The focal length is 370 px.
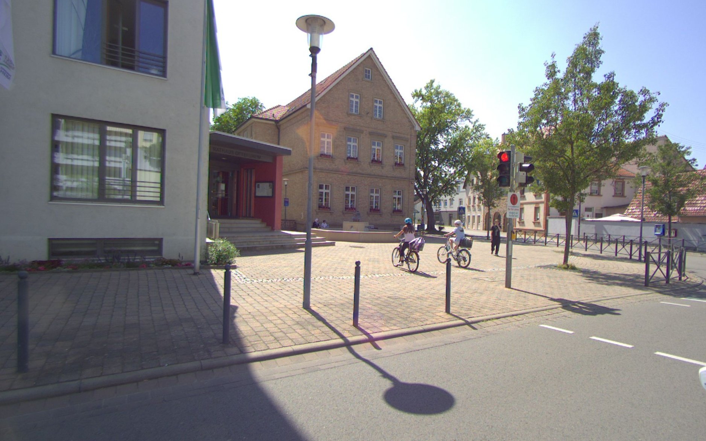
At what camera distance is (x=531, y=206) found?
46.0m

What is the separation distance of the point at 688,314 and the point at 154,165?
40.3 feet

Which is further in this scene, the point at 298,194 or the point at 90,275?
the point at 298,194

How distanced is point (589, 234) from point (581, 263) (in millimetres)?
25807

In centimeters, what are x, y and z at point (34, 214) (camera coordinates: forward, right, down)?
(857, -728, -13)

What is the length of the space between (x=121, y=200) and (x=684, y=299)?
13325 mm

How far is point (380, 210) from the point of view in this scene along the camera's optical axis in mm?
33513

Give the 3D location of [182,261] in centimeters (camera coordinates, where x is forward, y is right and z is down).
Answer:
(910, -415, 96)

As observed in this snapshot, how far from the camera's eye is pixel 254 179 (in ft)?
59.6

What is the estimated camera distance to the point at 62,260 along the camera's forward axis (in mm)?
8194

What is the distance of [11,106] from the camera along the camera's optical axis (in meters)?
8.30

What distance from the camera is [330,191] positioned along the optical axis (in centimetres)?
3113

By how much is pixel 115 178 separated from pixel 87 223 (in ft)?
4.32

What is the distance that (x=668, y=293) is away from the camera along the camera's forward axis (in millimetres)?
8597

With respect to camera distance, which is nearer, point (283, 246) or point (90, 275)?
point (90, 275)

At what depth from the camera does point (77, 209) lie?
897 cm

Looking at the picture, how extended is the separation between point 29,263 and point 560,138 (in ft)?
49.6

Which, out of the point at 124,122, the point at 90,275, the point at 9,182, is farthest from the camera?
the point at 124,122

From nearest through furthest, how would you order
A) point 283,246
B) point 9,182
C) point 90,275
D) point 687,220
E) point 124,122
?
point 90,275 → point 9,182 → point 124,122 → point 283,246 → point 687,220

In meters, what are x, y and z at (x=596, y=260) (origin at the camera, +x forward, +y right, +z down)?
(16.18, 10.72, 1.69)

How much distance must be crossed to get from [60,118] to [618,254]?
2459 centimetres

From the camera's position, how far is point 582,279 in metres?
10.0
